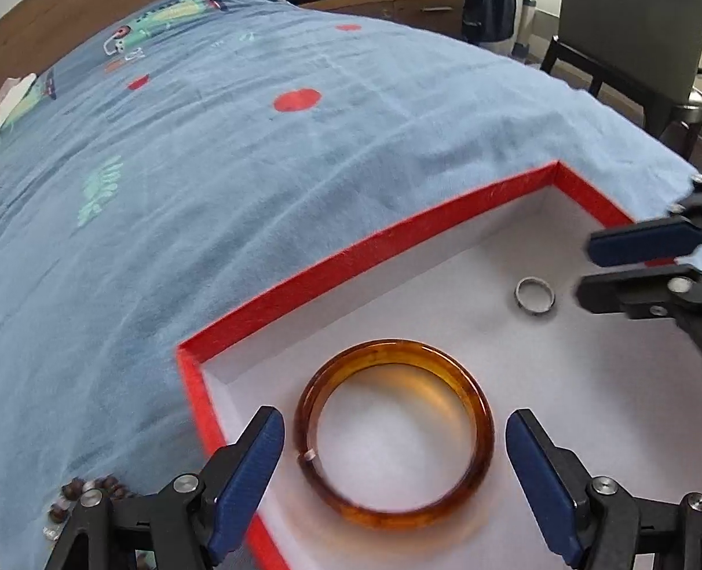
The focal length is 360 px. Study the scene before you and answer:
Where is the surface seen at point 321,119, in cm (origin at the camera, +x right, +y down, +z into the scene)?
(-2.6, -13.4, 26.6)

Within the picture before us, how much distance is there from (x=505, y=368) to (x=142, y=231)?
0.23m

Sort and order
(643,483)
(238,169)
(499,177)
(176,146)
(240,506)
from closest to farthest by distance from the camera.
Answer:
(240,506), (643,483), (499,177), (238,169), (176,146)

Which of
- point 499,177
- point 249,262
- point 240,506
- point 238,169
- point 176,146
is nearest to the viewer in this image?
point 240,506

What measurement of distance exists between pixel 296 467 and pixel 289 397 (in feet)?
0.10

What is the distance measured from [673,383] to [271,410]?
0.611 feet

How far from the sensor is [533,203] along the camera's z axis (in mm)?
171

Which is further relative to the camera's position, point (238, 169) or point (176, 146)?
point (176, 146)

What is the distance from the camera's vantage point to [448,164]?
213 millimetres

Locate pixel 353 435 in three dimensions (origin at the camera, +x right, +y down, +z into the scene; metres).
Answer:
(0.000, 0.058, 0.130)

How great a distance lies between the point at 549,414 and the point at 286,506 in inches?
4.49

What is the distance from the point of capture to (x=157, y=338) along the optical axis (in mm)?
162

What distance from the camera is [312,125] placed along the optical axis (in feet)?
0.86

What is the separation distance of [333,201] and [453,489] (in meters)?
0.16

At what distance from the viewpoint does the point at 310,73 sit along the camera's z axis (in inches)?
13.30

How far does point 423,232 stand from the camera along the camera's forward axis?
0.495 ft

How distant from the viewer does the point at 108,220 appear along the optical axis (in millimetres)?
231

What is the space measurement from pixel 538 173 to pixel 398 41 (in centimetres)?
36.8

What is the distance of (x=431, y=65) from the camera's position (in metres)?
0.33

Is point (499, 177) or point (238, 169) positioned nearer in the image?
point (499, 177)

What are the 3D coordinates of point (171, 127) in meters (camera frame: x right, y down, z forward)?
(-0.188, -0.164, 0.309)

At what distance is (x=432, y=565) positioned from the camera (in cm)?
9.9

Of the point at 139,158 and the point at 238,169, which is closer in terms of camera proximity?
the point at 238,169
